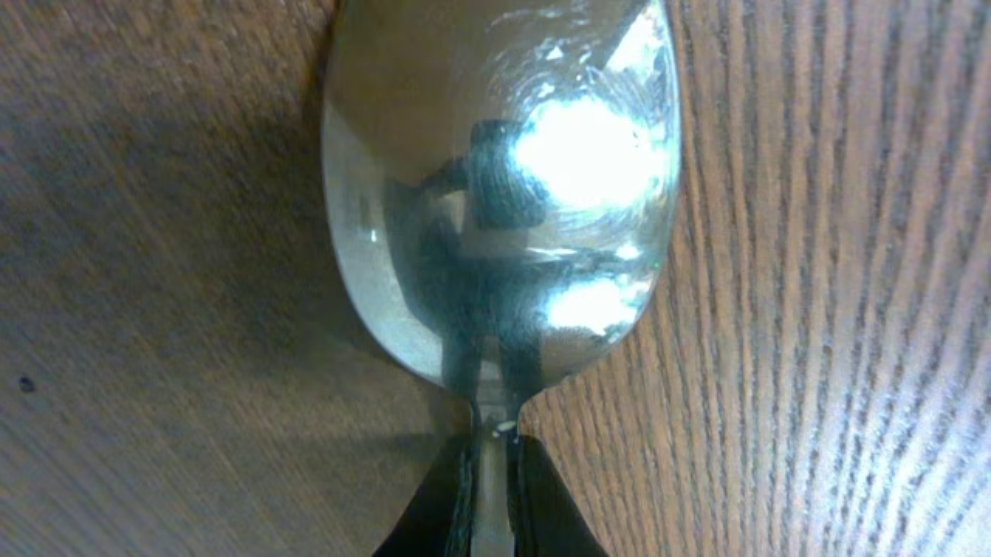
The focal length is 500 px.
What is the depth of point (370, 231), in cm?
7.2
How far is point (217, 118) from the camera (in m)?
0.07
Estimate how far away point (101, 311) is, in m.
0.08
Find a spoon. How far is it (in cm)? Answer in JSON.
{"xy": [504, 124], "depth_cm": 6.5}
